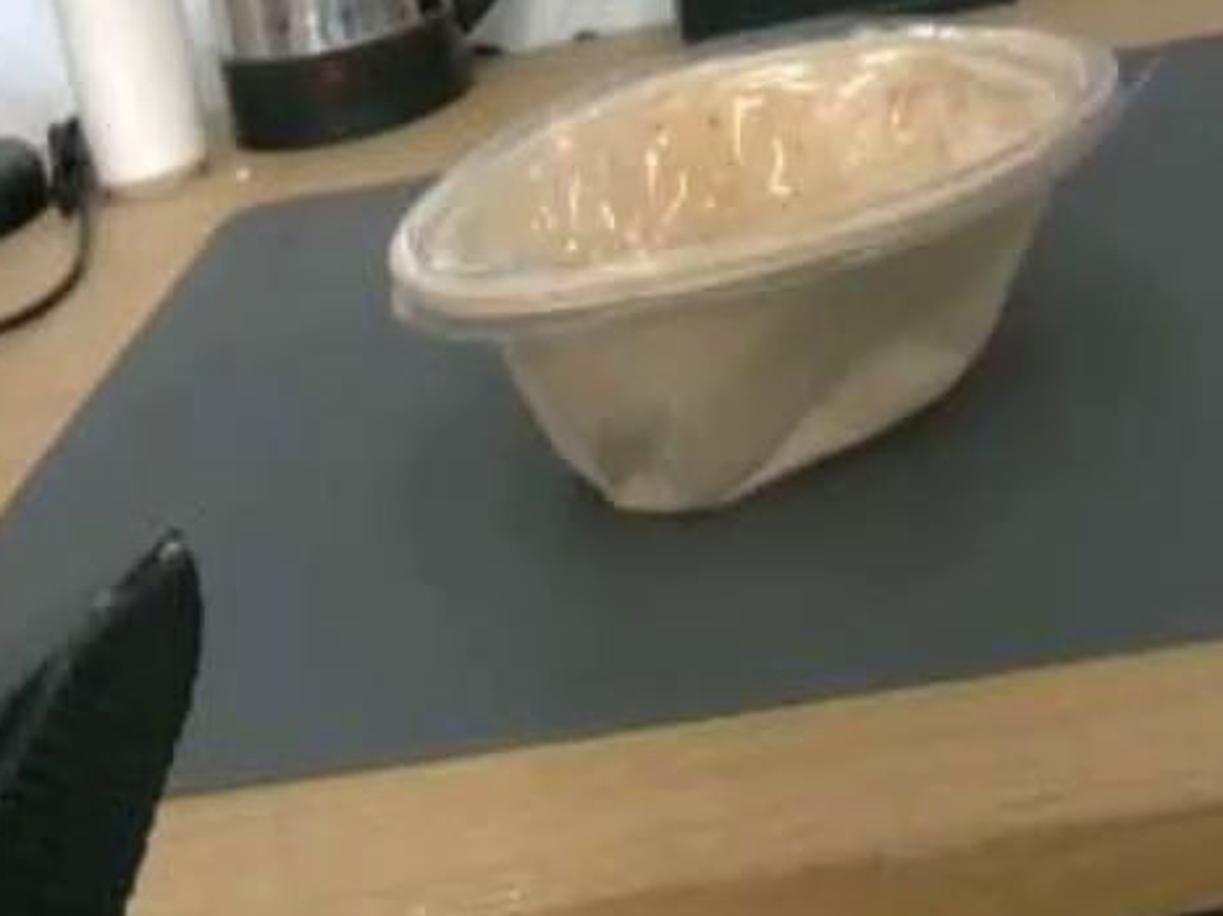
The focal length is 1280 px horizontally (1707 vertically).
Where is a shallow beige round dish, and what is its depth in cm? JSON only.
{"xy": [733, 261], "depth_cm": 27.9}
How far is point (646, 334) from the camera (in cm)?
29.4
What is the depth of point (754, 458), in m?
0.331
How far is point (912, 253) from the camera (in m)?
0.309
